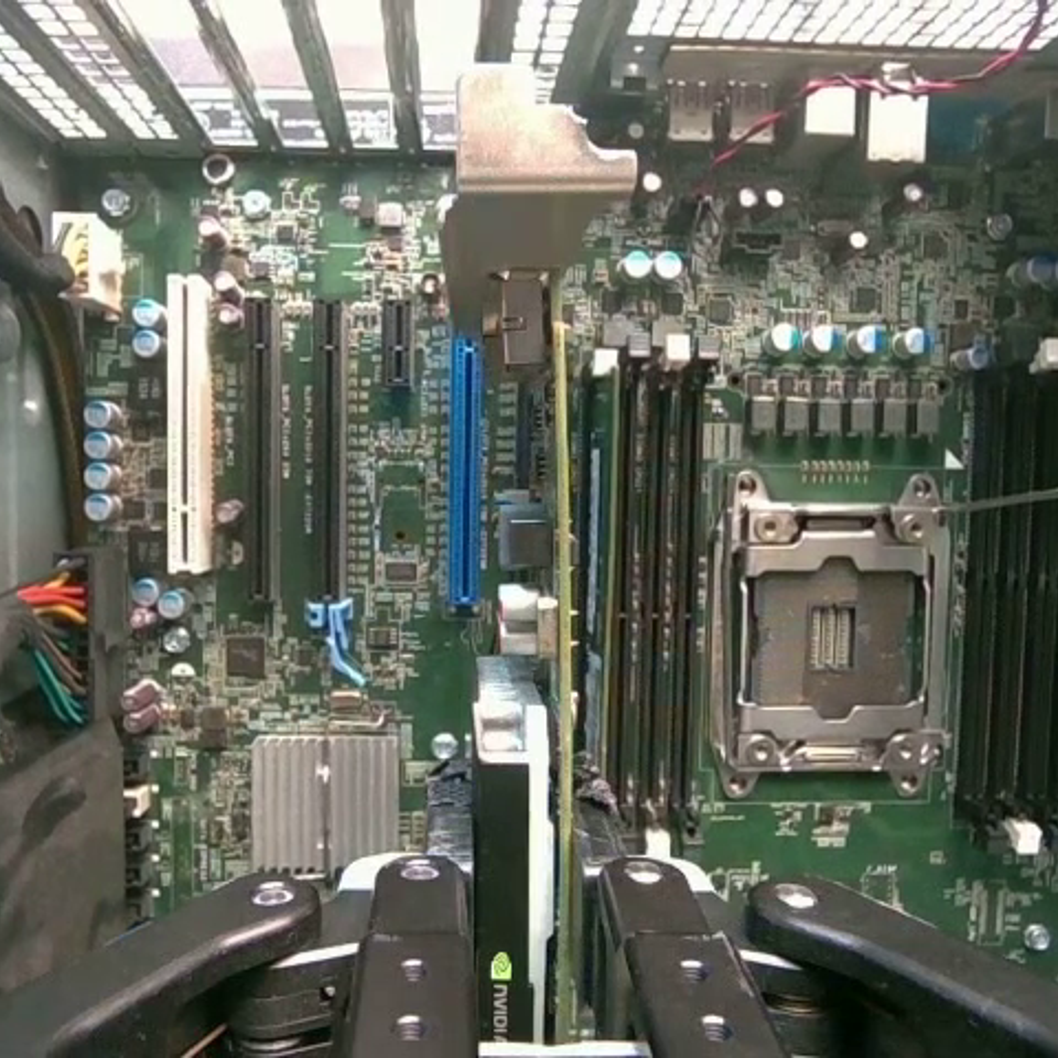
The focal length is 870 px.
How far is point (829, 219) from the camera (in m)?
0.266
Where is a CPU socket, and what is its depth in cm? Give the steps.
Position in the image: (832, 589)
Opposite edges: (827, 769), (831, 502)
Apparent span = √((831 - 827)² + (769 - 502)²) = 267 px
Physical span ≈ 8.3 cm
Depth = focal length · physical span / apparent span = 870 · 8.3 / 267 = 27.0 cm
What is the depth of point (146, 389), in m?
0.259
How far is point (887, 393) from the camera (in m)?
0.268
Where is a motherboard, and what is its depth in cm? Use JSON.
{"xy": [322, 490], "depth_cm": 26.0}
